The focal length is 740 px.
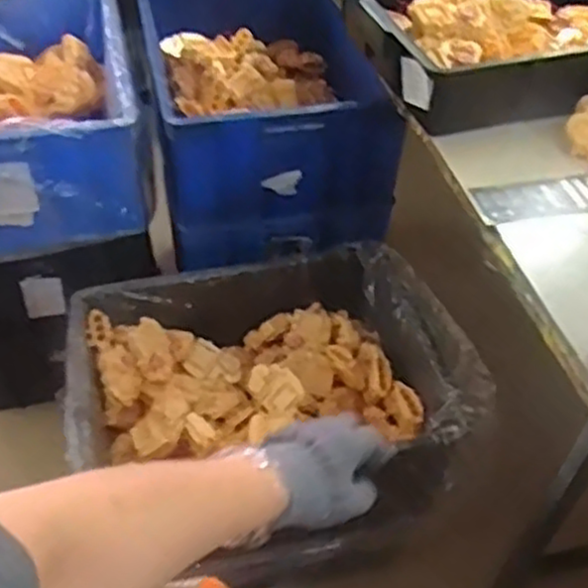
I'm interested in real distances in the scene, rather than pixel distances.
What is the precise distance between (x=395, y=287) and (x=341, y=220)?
8.28 inches

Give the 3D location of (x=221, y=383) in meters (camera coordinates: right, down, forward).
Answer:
(-0.124, 0.153, 1.262)

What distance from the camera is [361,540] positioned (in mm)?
1201

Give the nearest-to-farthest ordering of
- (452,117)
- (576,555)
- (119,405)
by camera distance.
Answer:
(452,117) → (119,405) → (576,555)

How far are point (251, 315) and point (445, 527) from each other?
548 millimetres

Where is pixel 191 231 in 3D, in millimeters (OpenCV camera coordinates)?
(-192, -118, 1383)

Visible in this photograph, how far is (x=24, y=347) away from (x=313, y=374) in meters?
0.694

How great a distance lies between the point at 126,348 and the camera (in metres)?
1.183

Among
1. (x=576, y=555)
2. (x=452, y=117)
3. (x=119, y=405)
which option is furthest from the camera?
(x=576, y=555)

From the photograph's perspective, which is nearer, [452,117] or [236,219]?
[452,117]

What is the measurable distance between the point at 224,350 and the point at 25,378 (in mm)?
565

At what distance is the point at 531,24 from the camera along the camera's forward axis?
1059 millimetres

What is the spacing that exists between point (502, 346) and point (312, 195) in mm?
465

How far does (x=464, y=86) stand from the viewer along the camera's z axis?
0.941 meters

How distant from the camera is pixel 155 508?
0.372 m

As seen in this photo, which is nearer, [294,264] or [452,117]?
[452,117]

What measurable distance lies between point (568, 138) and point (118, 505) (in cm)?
79.7

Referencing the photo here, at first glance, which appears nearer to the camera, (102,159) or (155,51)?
(102,159)

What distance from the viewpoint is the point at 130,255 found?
141.7 cm

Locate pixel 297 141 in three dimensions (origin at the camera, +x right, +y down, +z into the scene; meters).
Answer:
(0.006, -0.258, 1.244)

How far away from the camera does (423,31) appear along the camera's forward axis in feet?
3.289

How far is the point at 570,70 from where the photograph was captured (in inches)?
37.80

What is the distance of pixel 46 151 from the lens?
1.130 m
